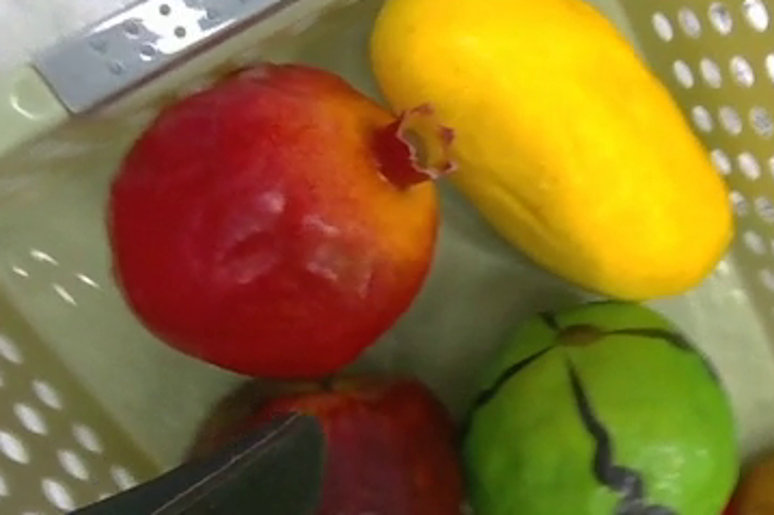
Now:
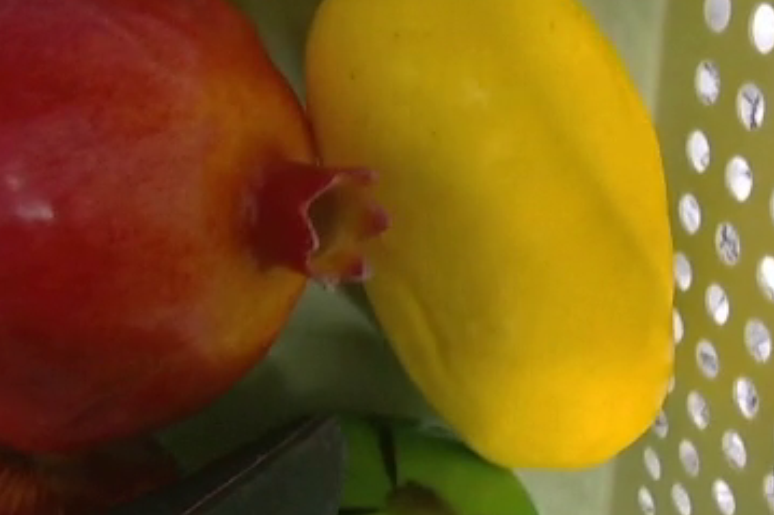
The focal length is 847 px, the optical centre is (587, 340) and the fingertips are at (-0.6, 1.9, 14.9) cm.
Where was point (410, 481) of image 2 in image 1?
[569, 326]
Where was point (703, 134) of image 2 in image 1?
[659, 13]
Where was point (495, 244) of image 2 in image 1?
[525, 120]
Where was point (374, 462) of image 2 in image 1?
[543, 327]
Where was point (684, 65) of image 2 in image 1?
out of view
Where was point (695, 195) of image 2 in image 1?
[679, 58]
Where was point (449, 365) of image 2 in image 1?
[547, 224]
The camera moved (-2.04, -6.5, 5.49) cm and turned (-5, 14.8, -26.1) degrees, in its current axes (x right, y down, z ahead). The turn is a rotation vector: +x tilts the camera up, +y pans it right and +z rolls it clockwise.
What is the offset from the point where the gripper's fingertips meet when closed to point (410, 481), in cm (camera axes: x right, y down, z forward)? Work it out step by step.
Match in image 1: (569, 326)
Lens distortion: small
With the camera's turn undone = (569, 326) rotated by (5, -14.8, 26.1) degrees = (377, 195)
Parallax in y = 195 − 481 = -286 px
Pixels from centre = 195 − 340 = -145 px
Depth = (focal length × move down − pixels from centre × move ahead) ÷ parallax = (847 × (-6.5) − (-145) × 5.49) ÷ (-286) = (-5505.5 − (-796.05)) ÷ (-286) = -4709.45 ÷ (-286) = 16.5 cm
Right of the camera = (x − centre x) × depth ÷ focal length = (410 − 587) × 16.5 ÷ 847 = -3.4 cm
Down from the camera = (y − centre y) × depth ÷ focal length = (481 − 340) × 16.5 ÷ 847 = 2.7 cm
From the fingertips = (right, down, depth) − fingertips = (-3.4, 2.7, 16.5) − (-0.6, 1.9, 14.9) = (-2.8, 0.8, 1.6) cm
If I closed now, would that point be between the fingertips? maybe
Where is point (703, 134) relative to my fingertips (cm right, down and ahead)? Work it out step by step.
Match in image 1: (659, 13)
Lens distortion: small
With the camera's turn undone = (659, 13) rotated by (5, -14.8, 26.1) degrees = (603, -51)
Parallax in y = -51 − 134 = -185 px
Pixels from centre = -51 − 340 = -391 px
Depth = (focal length × move down − pixels from centre × move ahead) ÷ parallax = (847 × (-6.5) − (-391) × 5.49) ÷ (-185) = (-5505.5 − (-2146.59)) ÷ (-185) = -3358.91 ÷ (-185) = 18.2 cm
Right of the camera = (x − centre x) × depth ÷ focal length = (703 − 587) × 18.2 ÷ 847 = 2.5 cm
Down from the camera = (y − centre y) × depth ÷ focal length = (134 − 340) × 18.2 ÷ 847 = -4.4 cm
From the fingertips = (right, down, depth) − fingertips = (2.5, -4.4, 18.2) − (-0.6, 1.9, 14.9) = (3.1, -6.3, 3.3) cm
If I closed now, would that point be between the fingertips? no
